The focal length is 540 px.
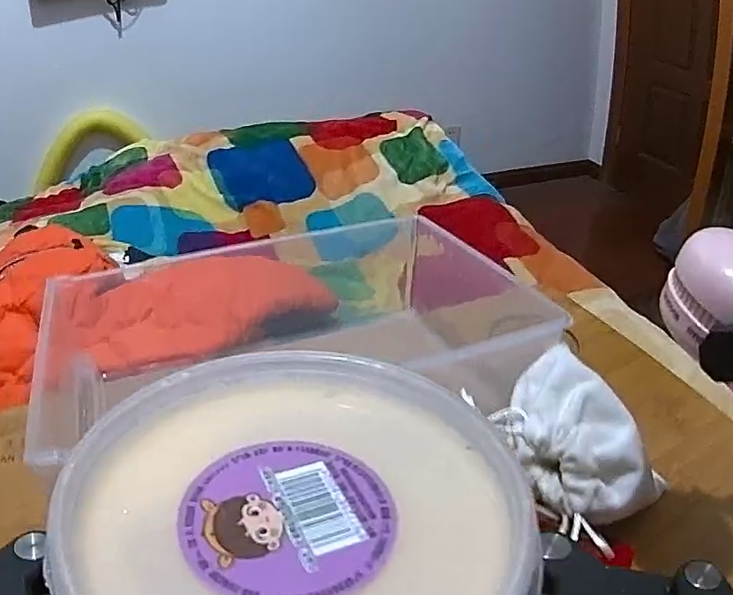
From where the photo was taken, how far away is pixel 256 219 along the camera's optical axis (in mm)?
818

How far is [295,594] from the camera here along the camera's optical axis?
0.06 meters

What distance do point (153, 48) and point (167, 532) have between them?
1.70 m

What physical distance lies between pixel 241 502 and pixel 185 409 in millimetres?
20

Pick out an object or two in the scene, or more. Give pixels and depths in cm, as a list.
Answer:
- white drawstring pouch [577,448]: 20.6 cm
- pink jar [727,289]: 15.1 cm
- wooden table [727,483]: 25.3 cm

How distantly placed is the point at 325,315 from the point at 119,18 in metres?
1.46

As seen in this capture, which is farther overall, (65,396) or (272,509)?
(65,396)

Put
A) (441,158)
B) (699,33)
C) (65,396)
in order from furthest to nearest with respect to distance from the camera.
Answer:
(699,33) → (441,158) → (65,396)

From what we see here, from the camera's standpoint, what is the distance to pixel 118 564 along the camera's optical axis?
0.06 metres

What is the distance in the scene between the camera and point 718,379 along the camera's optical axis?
15.3cm

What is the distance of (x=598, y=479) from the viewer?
20.5cm

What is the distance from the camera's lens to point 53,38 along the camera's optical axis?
1.27 metres

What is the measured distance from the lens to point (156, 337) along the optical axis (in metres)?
0.33

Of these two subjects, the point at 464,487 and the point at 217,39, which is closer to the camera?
the point at 464,487

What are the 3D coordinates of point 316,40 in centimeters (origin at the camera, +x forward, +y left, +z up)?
(165.3, 14.7, 85.1)

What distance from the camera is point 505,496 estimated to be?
0.248 feet

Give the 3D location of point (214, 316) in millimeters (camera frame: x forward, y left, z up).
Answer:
(345, 99, -13)

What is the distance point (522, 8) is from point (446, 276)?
201.2 cm
